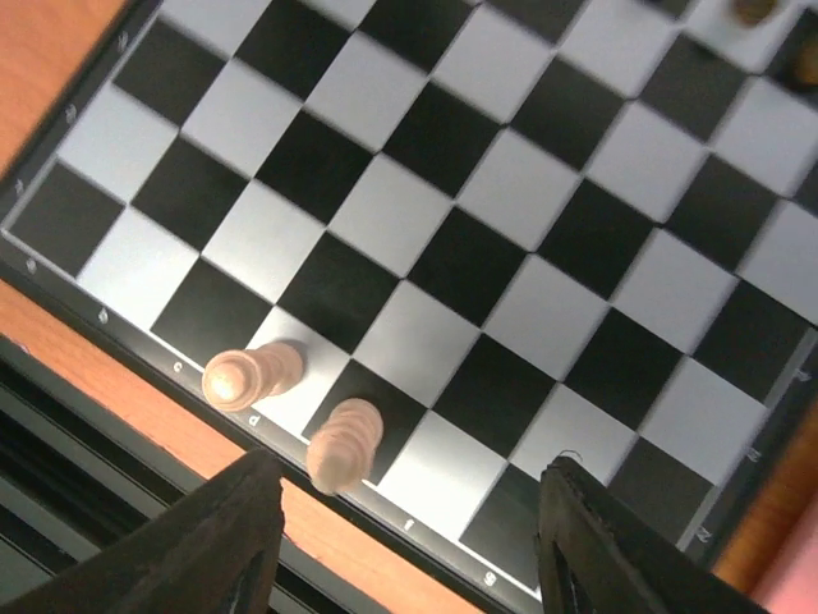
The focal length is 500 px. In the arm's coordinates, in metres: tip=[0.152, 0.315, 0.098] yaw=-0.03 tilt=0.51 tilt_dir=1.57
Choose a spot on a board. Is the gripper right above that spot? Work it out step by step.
Board: at (520, 220)
Going straight down, the gripper lands at: (420, 421)
Gap right in the image ≈ 0.033 m
Gap up in the image ≈ 0.068 m
Image right, in the arm's axes = (cos(yaw), sin(yaw)) = (cos(-0.03), sin(-0.03)) = (1.000, -0.030)
Image up, in the arm's axes = (-sin(yaw), cos(yaw)) = (0.030, 1.000)
Move = gap right × image right + gap up × image up = 0.033 × (1.000, -0.030) + 0.068 × (0.030, 1.000) = (0.035, 0.067) m
Target = tip + move = (0.152, 0.315) + (0.035, 0.067) = (0.187, 0.382) m
Length of the move = √(0.035² + 0.067²) = 0.076 m
Lined up (within 0.02 m)? 0.076 ≥ 0.02, so no
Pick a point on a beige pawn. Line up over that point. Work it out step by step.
Beige pawn: at (341, 448)
Going straight down, the gripper lands at: (420, 421)
Gap right in the image ≈ -0.018 m
Gap up in the image ≈ 0.002 m
Image right, in the arm's axes = (cos(yaw), sin(yaw)) = (cos(-0.03), sin(-0.03)) = (1.000, -0.030)
Image up, in the arm's axes = (-sin(yaw), cos(yaw)) = (0.030, 1.000)
Move = gap right × image right + gap up × image up = -0.018 × (1.000, -0.030) + 0.002 × (0.030, 1.000) = (-0.018, 0.003) m
Target = tip + move = (0.152, 0.315) + (-0.018, 0.003) = (0.134, 0.318) m
Length of the move = √((-0.018)² + 0.003²) = 0.018 m
Lined up to begin with (within 0.02 m)? 0.018 < 0.02, so yes
